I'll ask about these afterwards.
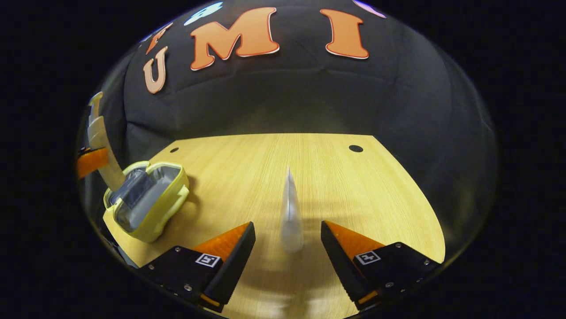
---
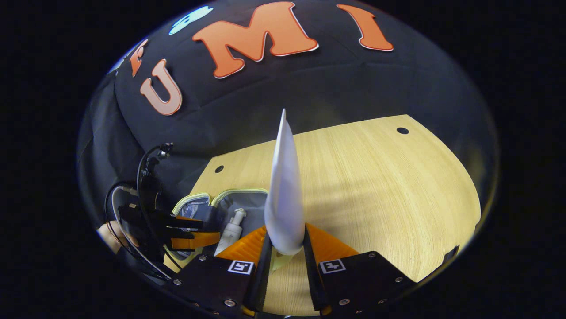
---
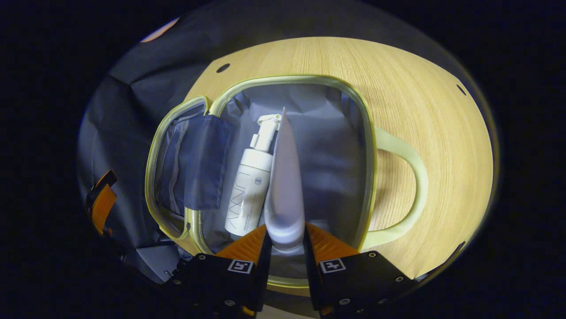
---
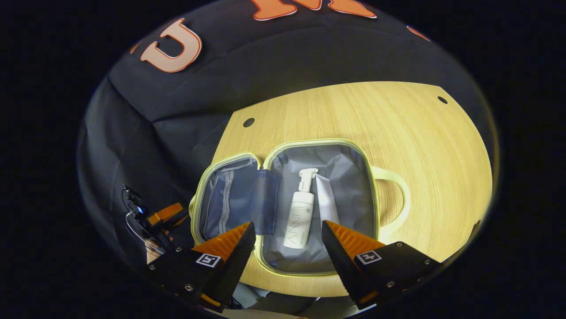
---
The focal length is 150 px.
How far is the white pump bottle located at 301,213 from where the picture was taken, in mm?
244 millimetres
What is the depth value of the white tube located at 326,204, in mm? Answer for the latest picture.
248 millimetres
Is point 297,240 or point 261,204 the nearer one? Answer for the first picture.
point 297,240
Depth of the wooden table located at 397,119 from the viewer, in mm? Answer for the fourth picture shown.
304 millimetres
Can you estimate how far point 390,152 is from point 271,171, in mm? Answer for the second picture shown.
434 millimetres
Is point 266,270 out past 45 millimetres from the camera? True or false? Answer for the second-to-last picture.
true
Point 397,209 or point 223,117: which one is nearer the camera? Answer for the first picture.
point 397,209
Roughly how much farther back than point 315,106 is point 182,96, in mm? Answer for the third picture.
296 millimetres
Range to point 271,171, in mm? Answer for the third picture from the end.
512 millimetres
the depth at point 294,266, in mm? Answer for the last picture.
207 millimetres
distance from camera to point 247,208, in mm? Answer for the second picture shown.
390 millimetres
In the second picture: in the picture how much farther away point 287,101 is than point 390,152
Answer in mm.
92 millimetres
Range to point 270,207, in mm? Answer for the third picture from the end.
95 millimetres
